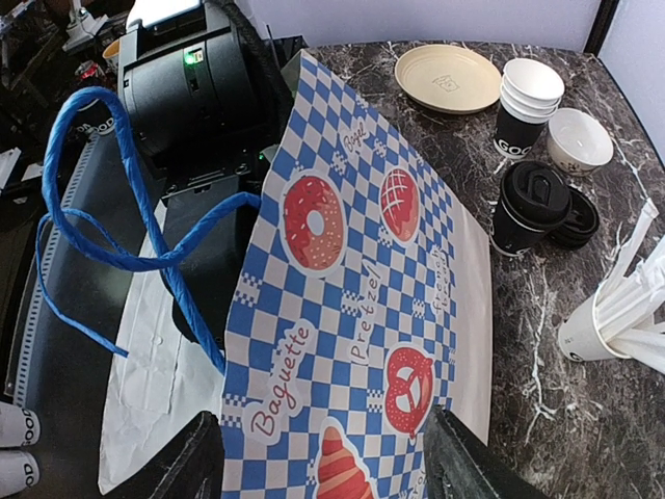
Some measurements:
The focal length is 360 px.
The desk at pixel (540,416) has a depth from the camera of 13.4 in.
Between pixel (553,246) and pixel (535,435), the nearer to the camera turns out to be pixel (535,435).
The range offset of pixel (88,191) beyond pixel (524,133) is 6.7 in.
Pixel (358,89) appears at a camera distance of 23.6 in.
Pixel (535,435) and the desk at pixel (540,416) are 0.9 in apart.
